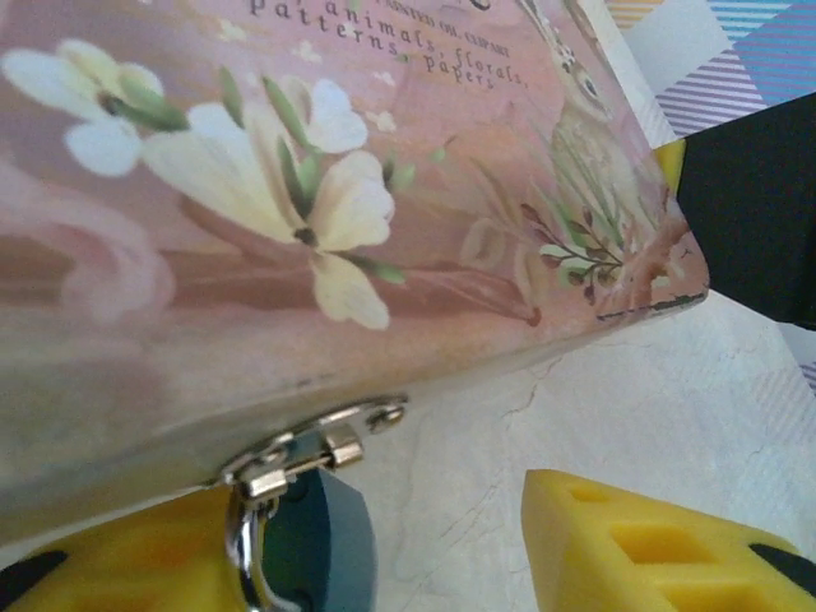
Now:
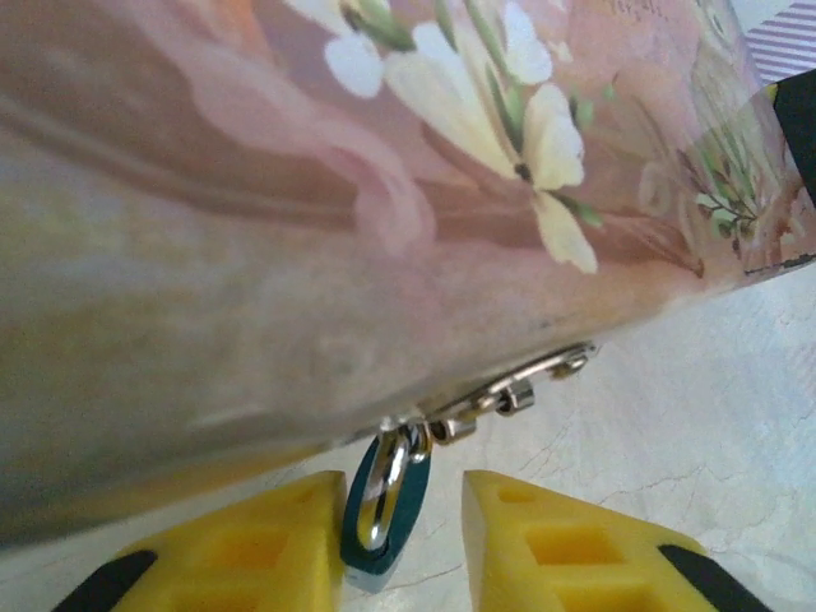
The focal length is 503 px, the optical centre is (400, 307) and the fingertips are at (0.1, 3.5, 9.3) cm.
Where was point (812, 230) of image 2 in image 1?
[695, 272]
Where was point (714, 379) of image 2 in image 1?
[657, 420]
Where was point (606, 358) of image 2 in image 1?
[538, 408]
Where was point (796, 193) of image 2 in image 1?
[677, 238]
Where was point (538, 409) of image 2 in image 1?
[463, 469]
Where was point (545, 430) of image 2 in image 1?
[470, 490]
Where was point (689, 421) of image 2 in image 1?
[631, 466]
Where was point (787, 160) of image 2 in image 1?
[669, 207]
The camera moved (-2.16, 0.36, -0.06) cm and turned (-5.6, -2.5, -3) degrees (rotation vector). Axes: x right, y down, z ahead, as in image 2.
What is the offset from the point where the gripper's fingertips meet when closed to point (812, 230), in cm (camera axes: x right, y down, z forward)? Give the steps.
Same point in image 1: (695, 272)
Lens distortion: small
Without the rotation = (695, 272) rotated by (5.6, 2.5, 3) degrees = (731, 237)
Parallax in x = 731 − 812 = -81 px
Pixels from centre = 731 − 400 = 331 px
Depth = (focal length × move right − pixels from centre × move ahead) ÷ parallax = (503 × (-2.16) − 331 × (-0.06)) ÷ (-81) = (-1086.48 − (-19.86)) ÷ (-81) = -1066.62 ÷ (-81) = 13.2 cm
Right of the camera ≈ 11.0 cm
Down from the camera ≈ -2.1 cm
From the fingertips = (right, down, depth) − fingertips = (11.0, -2.1, 13.2) − (0.1, 3.5, 9.3) = (10.9, -5.6, 3.9) cm
Between the fingers? no
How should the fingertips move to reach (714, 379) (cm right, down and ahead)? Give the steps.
Same point in image 1: (657, 420)
Lens distortion: small
Without the rotation = (657, 420) rotated by (5.6, 2.5, 3) degrees = (675, 385)
Parallax in x = 675 − 714 = -39 px
Pixels from centre = 675 − 400 = 275 px
Depth = (focal length × move right − pixels from centre × move ahead) ÷ parallax = (503 × (-2.16) − 275 × (-0.06)) ÷ (-39) = (-1086.48 − (-16.5)) ÷ (-39) = -1069.98 ÷ (-39) = 27.4 cm
Right of the camera ≈ 17.3 cm
Down from the camera ≈ 4.0 cm
From the fingertips = (right, down, depth) − fingertips = (17.3, 4.0, 27.4) − (0.1, 3.5, 9.3) = (17.2, 0.5, 18.1) cm
Between the fingers? no
